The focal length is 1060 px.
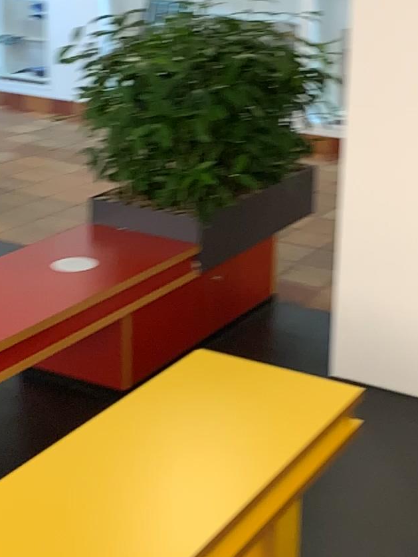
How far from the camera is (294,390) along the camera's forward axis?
8.95ft

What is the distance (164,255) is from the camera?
382 cm

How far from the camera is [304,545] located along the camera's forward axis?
113 inches

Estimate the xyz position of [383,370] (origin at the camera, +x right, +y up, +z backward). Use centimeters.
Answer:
(62, -32, -374)

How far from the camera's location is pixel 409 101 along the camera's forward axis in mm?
3382

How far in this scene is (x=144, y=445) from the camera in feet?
8.05

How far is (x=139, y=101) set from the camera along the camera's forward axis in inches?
149

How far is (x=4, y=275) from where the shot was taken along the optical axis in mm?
3533

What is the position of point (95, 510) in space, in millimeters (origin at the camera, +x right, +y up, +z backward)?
(-227, -464, -2210)

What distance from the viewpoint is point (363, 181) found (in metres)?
3.58

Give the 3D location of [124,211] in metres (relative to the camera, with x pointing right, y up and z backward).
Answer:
(-0.32, 0.26, -4.05)

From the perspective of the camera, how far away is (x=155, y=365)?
3.86 m
